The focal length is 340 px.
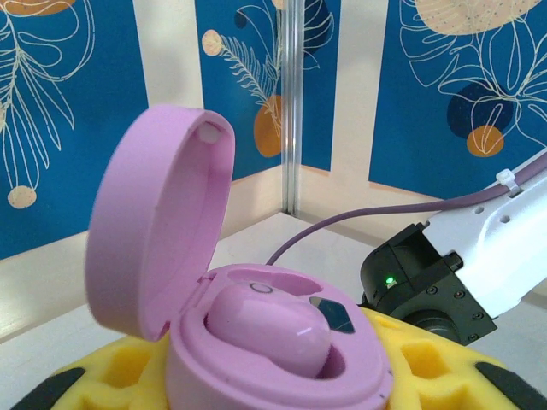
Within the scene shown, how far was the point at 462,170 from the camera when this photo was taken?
0.67 meters

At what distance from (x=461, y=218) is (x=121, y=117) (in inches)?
22.04

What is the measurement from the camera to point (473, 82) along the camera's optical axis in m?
0.62

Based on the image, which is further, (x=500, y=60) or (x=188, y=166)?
(x=500, y=60)

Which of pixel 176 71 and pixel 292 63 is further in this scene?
pixel 292 63

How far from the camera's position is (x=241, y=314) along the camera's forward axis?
0.05m

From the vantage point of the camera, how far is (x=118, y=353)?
66mm

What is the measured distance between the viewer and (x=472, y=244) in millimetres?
201

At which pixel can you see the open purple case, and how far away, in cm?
(282, 376), 4.5 cm

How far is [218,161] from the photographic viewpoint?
82 millimetres

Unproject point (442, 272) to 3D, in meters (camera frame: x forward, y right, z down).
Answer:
(0.201, 0.101, 0.041)

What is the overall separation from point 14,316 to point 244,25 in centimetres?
70.5

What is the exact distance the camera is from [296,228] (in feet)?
2.85

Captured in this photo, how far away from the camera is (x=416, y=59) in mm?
672

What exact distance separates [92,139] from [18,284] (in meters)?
0.26

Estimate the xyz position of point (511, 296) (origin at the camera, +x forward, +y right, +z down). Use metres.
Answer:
(0.201, 0.144, 0.056)

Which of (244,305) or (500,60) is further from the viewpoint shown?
(500,60)

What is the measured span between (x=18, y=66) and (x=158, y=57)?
0.22m
